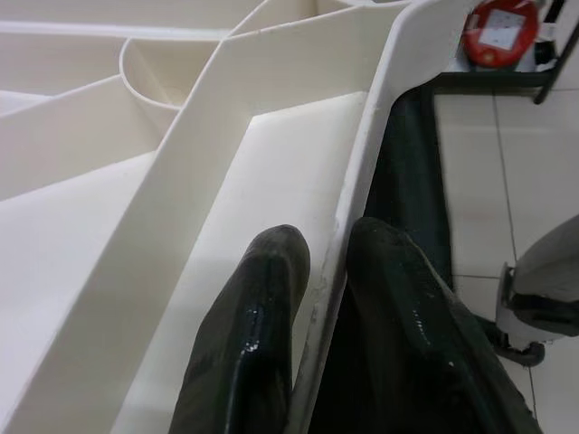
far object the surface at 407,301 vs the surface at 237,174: surface at 237,174
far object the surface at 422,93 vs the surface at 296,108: surface at 296,108
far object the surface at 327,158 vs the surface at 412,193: surface at 327,158
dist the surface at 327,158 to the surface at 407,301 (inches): 4
